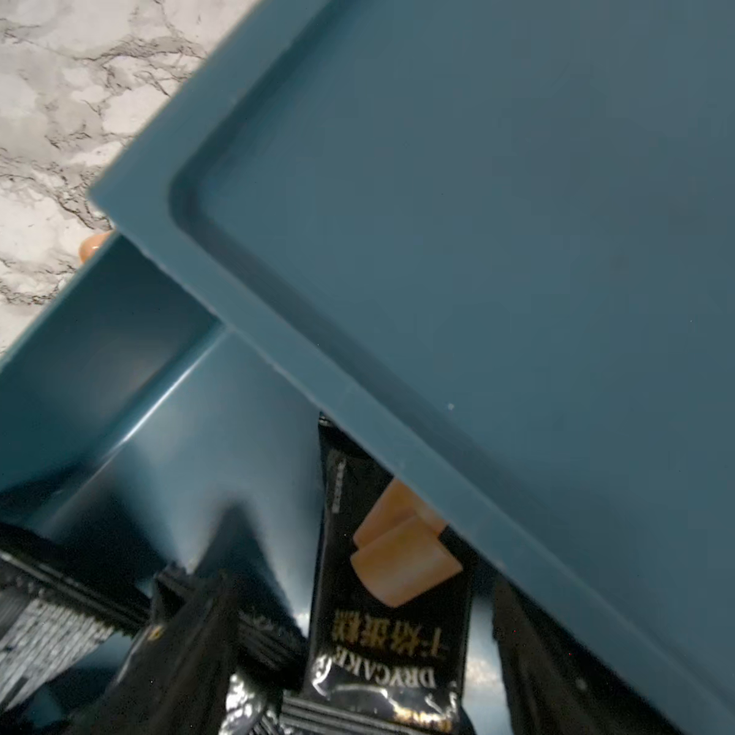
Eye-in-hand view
What do the fingertips have to move, sideways, up/down and forward/back, to reach the black packet at <381, 675>? 0.5 centimeters right, 2.0 centimeters down and 0.4 centimeters back.
